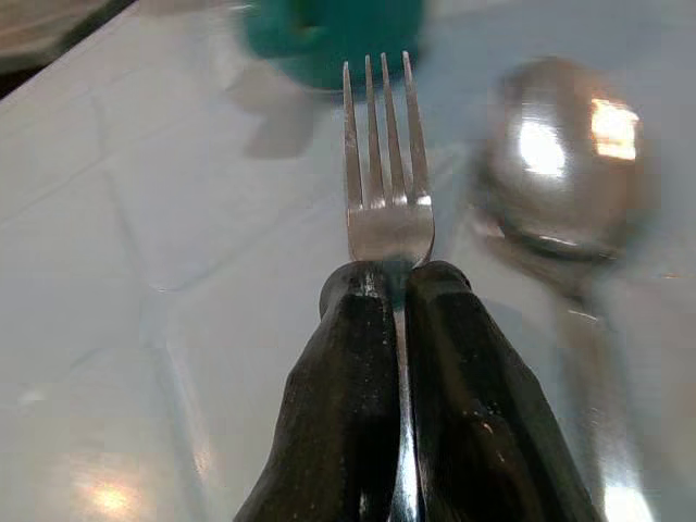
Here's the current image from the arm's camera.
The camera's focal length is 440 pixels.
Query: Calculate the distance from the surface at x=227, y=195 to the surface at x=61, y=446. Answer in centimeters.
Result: Straight line: 8.5 cm.
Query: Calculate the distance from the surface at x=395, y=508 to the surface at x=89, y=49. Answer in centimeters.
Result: Straight line: 38.2 cm.
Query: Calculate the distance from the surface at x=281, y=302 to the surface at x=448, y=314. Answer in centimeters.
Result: Straight line: 4.8 cm.
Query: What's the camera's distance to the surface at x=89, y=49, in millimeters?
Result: The camera is 329 mm from the surface at x=89, y=49.
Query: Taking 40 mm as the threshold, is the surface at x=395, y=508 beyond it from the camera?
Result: yes
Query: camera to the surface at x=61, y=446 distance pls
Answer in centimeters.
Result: Roughly 10.1 cm from the viewpoint.
